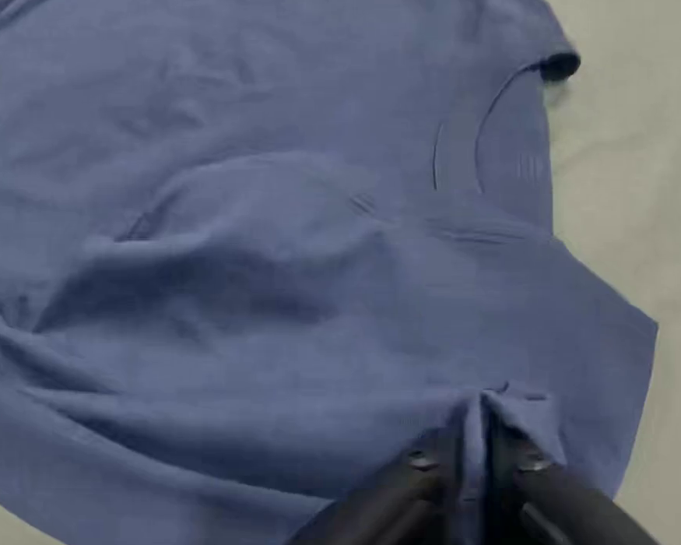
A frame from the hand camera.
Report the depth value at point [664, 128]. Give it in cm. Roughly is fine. Roughly 20 cm.
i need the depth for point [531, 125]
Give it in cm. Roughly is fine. Close to 19 cm.
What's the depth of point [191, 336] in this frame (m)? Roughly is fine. 0.14 m or so.
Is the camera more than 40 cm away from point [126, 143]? No
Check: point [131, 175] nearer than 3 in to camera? No
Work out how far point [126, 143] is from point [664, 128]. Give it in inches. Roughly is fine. The distance is about 11 in.
